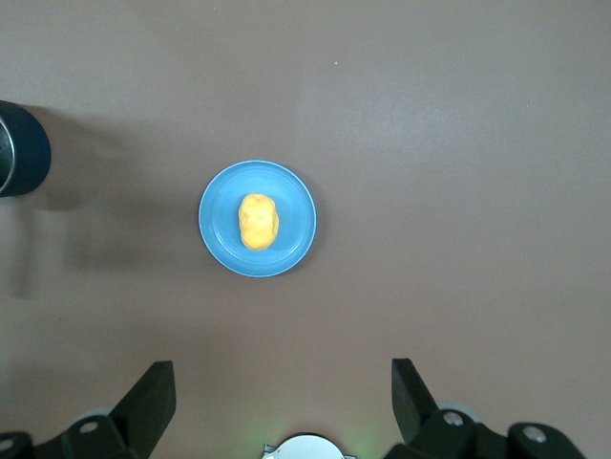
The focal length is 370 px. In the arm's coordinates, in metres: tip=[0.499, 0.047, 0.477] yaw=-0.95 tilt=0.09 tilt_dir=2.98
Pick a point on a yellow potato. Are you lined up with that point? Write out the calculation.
Yellow potato: at (260, 222)
Going straight down, the gripper lands at: (316, 216)
Gap right in the picture ≈ -0.089 m
Gap up in the picture ≈ -0.004 m
Picture right, in the arm's axes = (cos(yaw), sin(yaw)) = (cos(-0.95), sin(-0.95)) = (0.582, -0.813)
Picture up, in the arm's axes = (-sin(yaw), cos(yaw)) = (0.813, 0.582)
Move = gap right · picture right + gap up · picture up = -0.089 · (0.582, -0.813) + (-0.004) · (0.813, 0.582) = (-0.055, 0.070) m
Goal = tip + move = (0.499, 0.047) + (-0.055, 0.070) = (0.444, 0.117) m
Distance to move = √((-0.055)² + 0.070²) = 0.089 m
Lined up (within 0.02 m)? 0.089 ≥ 0.02, so no
